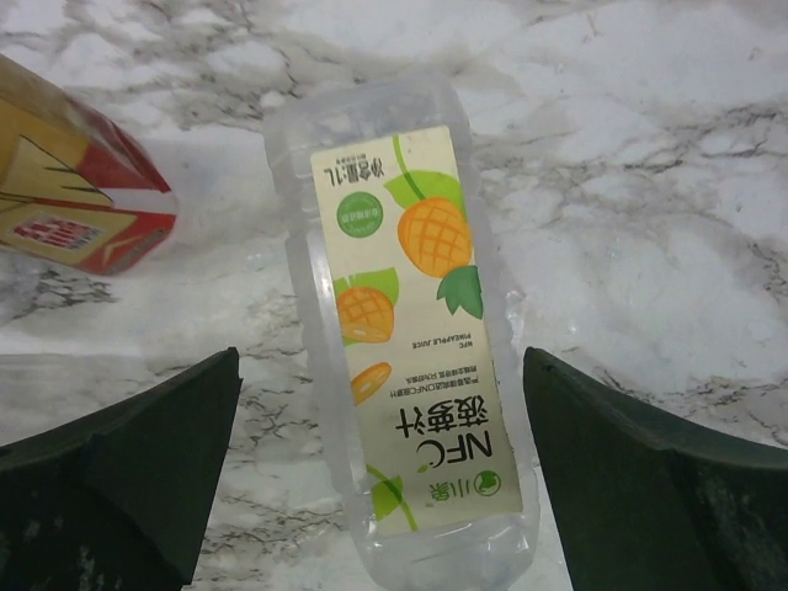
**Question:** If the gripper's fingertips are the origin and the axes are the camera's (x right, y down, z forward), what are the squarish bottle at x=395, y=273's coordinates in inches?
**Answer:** (0.2, -1.1, 0.5)

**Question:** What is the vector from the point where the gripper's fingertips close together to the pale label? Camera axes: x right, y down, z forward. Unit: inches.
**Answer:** (0.8, 1.4, 0.5)

